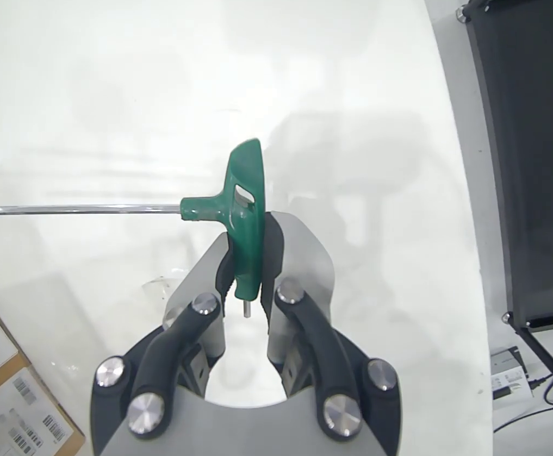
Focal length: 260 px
The point at [53, 271] is at a depth of 196 mm.
The distance of the T-handle hex key at [246, 214] from the point at [1, 172] is about 219 mm.
The depth of the T-handle hex key at [246, 214] is 101 mm.
The estimated depth of the point at [487, 275] from the camera is 747 mm.
The distance between the lens and the point at [461, 326] is 153 mm.
Of the point at [476, 74] and the point at [1, 172], the more remote from the camera is the point at [476, 74].
The photo places the point at [150, 10] at a depth of 128 mm.
In this image, the depth of the point at [233, 242] is roughly 106 mm.
